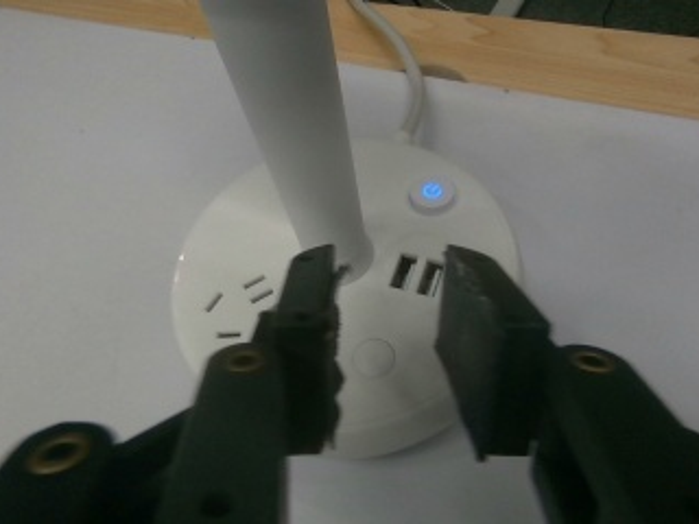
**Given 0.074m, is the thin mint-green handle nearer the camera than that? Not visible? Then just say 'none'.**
none

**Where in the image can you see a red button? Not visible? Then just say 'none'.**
none

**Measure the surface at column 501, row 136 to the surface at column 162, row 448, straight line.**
0.200m

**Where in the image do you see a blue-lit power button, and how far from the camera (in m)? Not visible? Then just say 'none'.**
column 431, row 195, 0.163m

